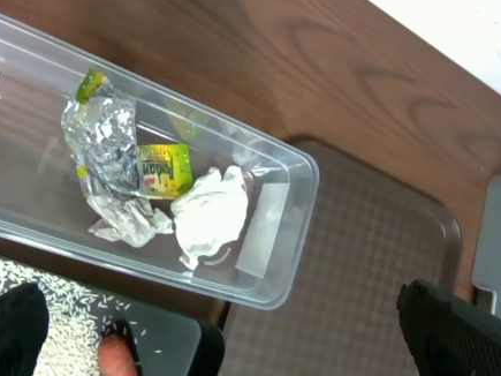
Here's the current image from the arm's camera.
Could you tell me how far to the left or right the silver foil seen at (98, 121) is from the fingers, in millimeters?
89 mm to the left
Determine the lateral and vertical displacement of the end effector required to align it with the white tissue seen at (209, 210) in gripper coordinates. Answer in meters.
0.011 m to the left, 0.117 m down
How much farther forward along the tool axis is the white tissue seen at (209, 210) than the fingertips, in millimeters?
228 mm
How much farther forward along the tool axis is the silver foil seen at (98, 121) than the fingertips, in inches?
7.5 in
